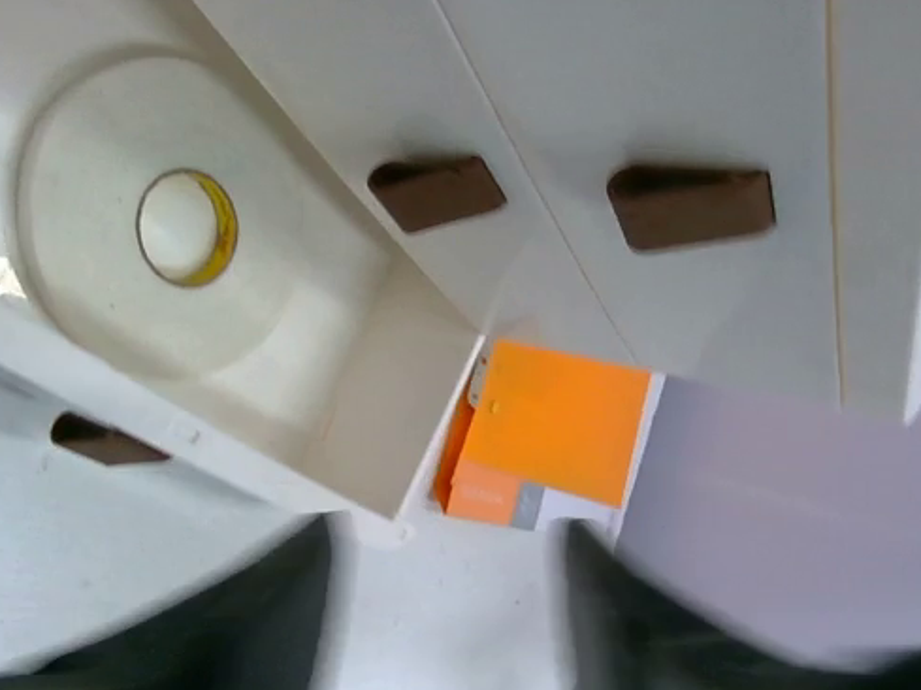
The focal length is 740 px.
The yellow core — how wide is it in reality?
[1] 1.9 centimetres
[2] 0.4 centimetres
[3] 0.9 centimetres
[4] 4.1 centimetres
4
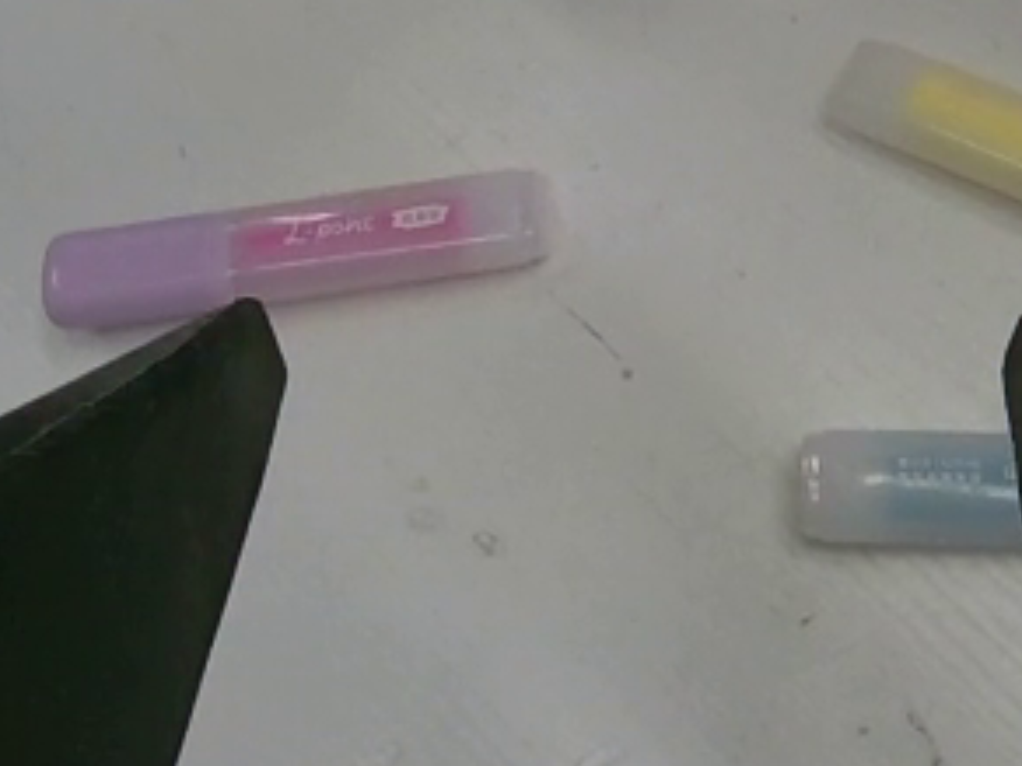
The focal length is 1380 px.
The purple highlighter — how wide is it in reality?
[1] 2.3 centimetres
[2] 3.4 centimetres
1
